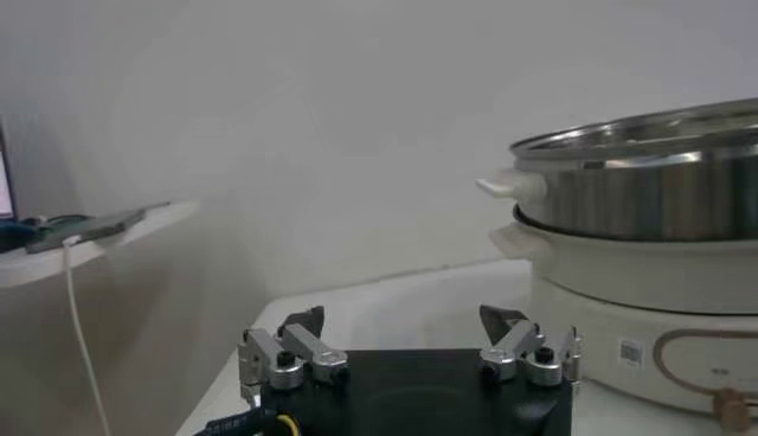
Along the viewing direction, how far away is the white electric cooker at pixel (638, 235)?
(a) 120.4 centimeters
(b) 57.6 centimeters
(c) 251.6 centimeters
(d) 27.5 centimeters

(d) 27.5 centimeters

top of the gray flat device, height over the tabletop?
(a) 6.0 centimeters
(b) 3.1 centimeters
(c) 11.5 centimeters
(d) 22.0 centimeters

(d) 22.0 centimeters

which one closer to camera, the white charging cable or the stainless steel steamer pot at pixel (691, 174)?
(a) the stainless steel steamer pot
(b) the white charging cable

(a) the stainless steel steamer pot

